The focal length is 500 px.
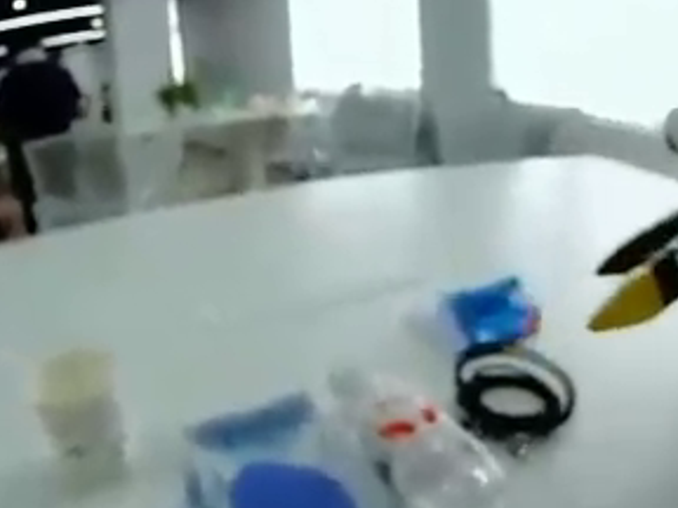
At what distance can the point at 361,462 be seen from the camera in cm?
32.9

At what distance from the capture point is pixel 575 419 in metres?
0.384

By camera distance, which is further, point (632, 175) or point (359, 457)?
point (632, 175)

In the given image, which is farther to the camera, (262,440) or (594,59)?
(594,59)

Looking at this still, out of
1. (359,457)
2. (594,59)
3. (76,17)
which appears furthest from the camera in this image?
(76,17)

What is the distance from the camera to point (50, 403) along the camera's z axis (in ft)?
0.890

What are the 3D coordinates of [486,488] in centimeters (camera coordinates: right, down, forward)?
(9.7, 14.2, 28.0)

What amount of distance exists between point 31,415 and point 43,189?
5.863 ft

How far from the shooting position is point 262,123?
128.80 inches

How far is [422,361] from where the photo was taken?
47.3 cm

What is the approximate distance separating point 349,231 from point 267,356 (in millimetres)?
412

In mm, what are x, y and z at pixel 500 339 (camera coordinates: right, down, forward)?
(168, 84, 493)

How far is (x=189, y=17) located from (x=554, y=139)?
5416 mm

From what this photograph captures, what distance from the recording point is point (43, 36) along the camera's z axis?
4.930 metres

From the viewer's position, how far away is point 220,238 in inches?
32.40

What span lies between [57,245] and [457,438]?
0.813m

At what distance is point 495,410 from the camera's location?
1.313 feet

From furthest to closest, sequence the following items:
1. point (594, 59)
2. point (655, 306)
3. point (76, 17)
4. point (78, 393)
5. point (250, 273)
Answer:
point (76, 17) → point (594, 59) → point (250, 273) → point (78, 393) → point (655, 306)

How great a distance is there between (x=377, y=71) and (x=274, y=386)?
11.928ft

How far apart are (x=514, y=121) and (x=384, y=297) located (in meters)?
1.437

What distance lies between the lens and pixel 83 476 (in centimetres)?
30.3

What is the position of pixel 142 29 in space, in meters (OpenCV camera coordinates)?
(-2.079, -2.601, 4.911)

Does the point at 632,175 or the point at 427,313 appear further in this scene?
the point at 632,175
